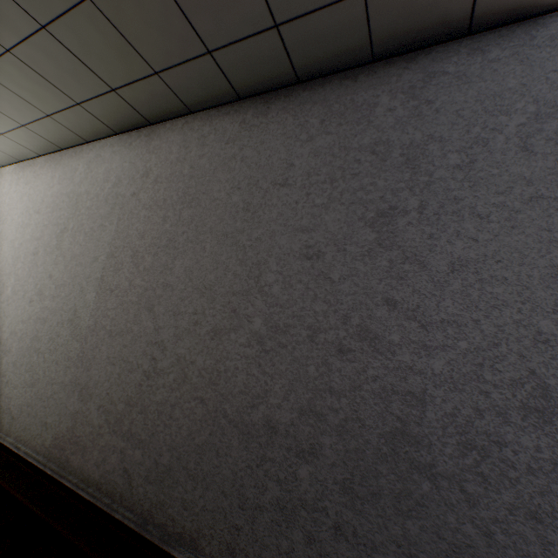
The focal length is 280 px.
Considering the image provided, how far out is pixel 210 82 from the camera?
209 cm

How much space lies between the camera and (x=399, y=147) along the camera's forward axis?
156 cm

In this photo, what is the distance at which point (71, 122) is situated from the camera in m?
2.79

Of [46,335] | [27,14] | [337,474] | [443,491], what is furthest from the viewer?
[46,335]

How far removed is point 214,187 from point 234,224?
0.39 m

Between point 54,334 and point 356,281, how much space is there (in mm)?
2650

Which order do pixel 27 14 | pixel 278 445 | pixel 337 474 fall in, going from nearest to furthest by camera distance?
pixel 337 474 < pixel 278 445 < pixel 27 14

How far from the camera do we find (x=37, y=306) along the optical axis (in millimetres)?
2713

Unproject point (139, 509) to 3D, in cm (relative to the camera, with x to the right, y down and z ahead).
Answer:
(-84, 139, 168)

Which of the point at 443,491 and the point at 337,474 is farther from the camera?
the point at 337,474

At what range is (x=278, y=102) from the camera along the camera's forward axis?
203 centimetres

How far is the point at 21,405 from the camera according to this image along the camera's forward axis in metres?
2.42

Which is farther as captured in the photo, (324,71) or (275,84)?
(275,84)

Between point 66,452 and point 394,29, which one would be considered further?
point 66,452

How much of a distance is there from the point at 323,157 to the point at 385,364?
4.15 ft

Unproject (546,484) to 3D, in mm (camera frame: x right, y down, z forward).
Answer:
(963, 740, 1006)

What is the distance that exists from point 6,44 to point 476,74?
10.3 ft

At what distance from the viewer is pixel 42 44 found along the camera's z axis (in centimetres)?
199

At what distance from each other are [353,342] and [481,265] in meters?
0.67

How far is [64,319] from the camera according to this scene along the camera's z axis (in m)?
2.47

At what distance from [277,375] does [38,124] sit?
3549 mm

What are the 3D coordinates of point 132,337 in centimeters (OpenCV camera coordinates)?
(-109, 44, 206)

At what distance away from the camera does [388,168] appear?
1.55 m
